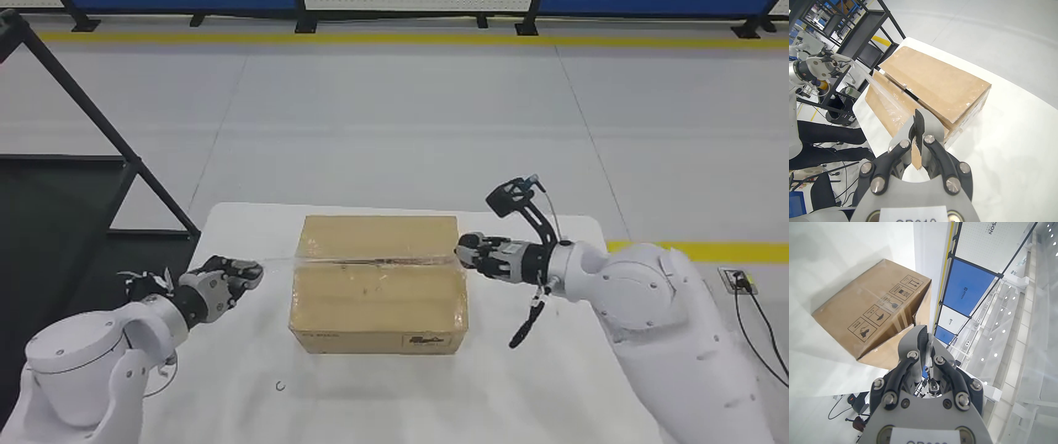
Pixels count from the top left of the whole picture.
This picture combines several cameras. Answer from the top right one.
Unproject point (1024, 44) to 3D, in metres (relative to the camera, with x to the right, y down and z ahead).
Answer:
(1.000, -0.641, 0.889)

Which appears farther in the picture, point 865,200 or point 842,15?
point 842,15

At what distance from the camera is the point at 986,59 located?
3.242ft

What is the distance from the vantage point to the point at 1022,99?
30.1cm

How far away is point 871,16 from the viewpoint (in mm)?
723

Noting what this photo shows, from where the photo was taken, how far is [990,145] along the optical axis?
305 mm

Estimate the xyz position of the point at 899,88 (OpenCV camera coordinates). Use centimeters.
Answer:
(-6.2, -5.5, 27.1)

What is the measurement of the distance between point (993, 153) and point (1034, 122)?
0.485 ft

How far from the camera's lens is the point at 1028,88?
0.79 meters

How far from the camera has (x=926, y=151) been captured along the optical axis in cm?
8.2

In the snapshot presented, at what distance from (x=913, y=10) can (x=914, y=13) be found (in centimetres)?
11.2

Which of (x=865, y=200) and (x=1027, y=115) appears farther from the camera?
(x=1027, y=115)

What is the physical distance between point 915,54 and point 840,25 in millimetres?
3770

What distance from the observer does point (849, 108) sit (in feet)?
3.93

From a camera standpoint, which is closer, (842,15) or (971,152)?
(971,152)

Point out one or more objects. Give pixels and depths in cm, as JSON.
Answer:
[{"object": "white table", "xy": [1009, 126], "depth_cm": 29.8}]

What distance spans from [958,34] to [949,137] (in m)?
1.44

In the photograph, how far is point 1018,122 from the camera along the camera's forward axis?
0.29 m
